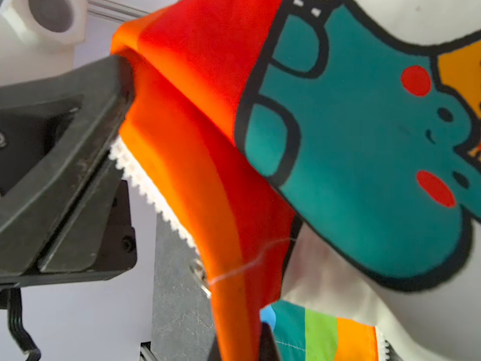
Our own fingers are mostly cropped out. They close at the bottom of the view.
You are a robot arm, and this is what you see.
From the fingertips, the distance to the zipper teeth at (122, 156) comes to 0.06 m.
